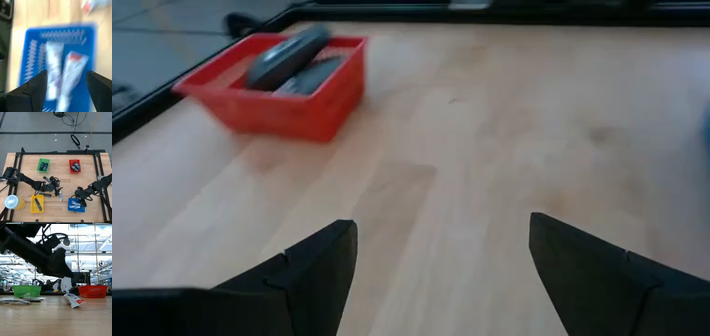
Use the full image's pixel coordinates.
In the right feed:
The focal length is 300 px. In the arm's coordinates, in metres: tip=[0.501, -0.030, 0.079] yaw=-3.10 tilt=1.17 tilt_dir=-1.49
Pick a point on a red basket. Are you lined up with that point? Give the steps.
Red basket: at (276, 85)
Going straight down, the gripper lands at: (444, 315)
Offset right in the picture: about -0.155 m
Offset up in the picture: about 0.214 m
Picture right, in the arm's axes = (cos(yaw), sin(yaw)) = (cos(-3.10), sin(-3.10)) = (-0.999, -0.042)
Picture up, in the arm's axes = (-sin(yaw), cos(yaw)) = (0.042, -0.999)
Move = offset right * picture right + offset up * picture up = -0.155 * (-0.999, -0.042) + 0.214 * (0.042, -0.999) = (0.164, -0.207) m
Target = tip + move = (0.501, -0.030) + (0.164, -0.207) = (0.665, -0.237) m
Distance to move = sqrt(0.164^2 + (-0.207)^2) = 0.264 m
Lined up (within 0.02 m)? 0.264 >= 0.02, so no
